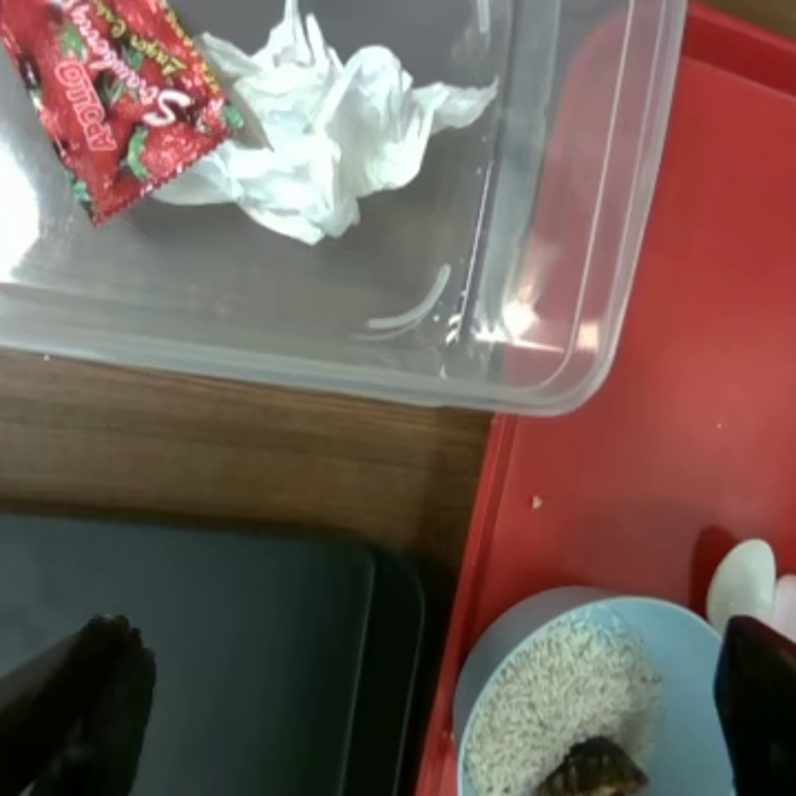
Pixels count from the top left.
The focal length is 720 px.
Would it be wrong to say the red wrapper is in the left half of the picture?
No.
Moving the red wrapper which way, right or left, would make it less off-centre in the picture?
Right.
